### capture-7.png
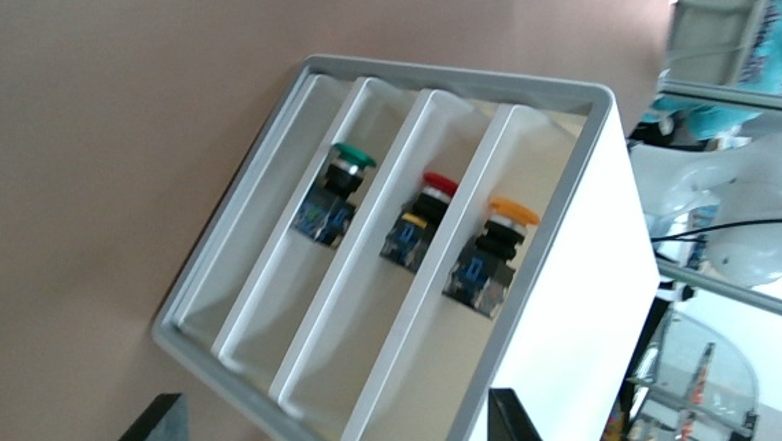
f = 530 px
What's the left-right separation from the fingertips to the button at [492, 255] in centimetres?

right 9.0

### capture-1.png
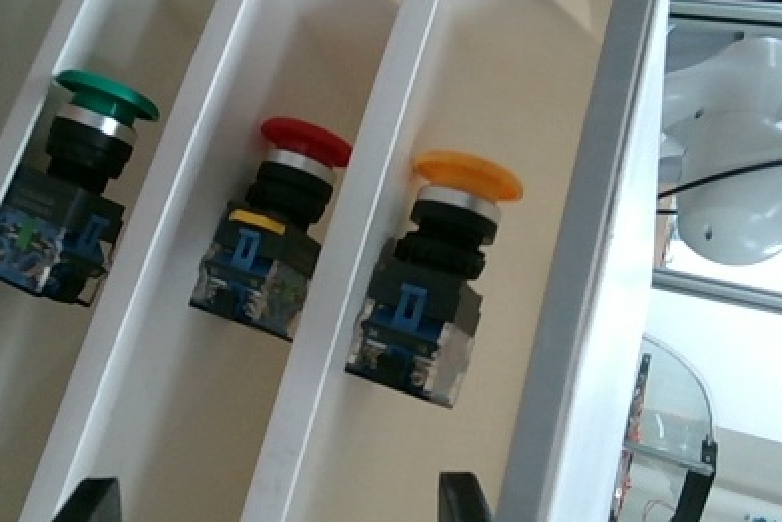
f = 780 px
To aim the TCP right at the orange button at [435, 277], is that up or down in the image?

up

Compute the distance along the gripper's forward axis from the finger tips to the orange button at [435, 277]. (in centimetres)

7.9

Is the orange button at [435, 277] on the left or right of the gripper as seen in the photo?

right

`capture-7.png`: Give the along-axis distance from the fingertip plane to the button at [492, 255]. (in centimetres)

19.7

